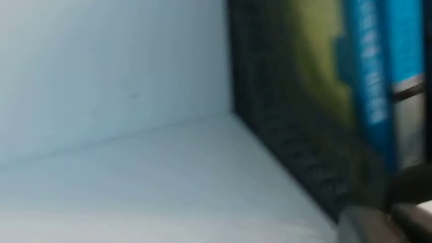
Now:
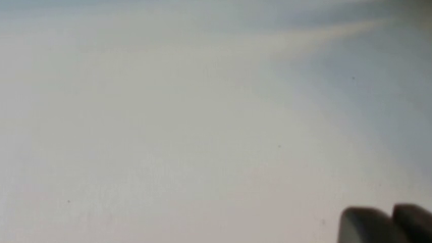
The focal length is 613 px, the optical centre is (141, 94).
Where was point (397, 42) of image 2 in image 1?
out of view
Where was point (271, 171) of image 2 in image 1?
out of view
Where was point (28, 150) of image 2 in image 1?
out of view
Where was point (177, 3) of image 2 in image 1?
[138, 225]
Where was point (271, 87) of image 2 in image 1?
out of view
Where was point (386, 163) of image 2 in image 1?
out of view
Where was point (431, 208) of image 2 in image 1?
out of view
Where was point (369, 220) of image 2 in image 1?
on the gripper
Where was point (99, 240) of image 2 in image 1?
out of view
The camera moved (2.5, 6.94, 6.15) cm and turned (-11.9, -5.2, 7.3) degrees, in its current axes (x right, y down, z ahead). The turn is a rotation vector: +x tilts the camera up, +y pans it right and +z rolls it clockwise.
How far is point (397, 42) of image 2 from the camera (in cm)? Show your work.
Match in image 1: out of view, so can't triangulate
Estimated depth ~ 39.0 cm
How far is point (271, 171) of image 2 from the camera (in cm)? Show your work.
Match in image 1: out of view, so can't triangulate
Estimated depth ~ 33.5 cm
